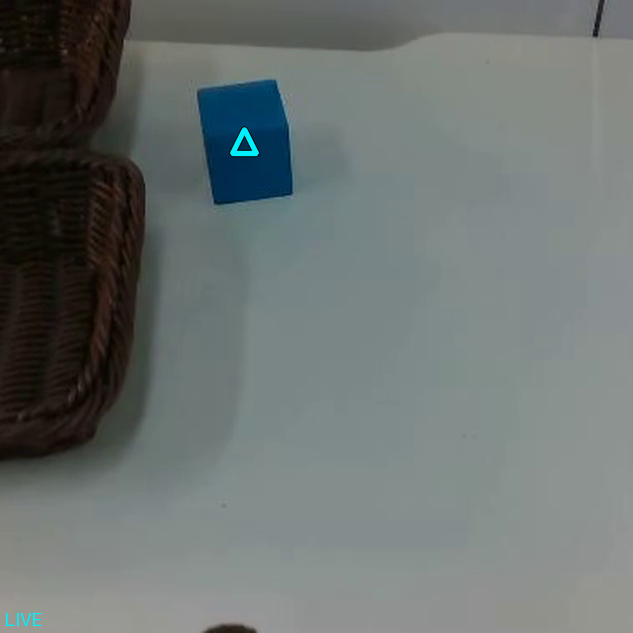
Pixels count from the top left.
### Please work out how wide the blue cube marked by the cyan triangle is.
2.0 inches.

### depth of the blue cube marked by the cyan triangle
23.0 inches.

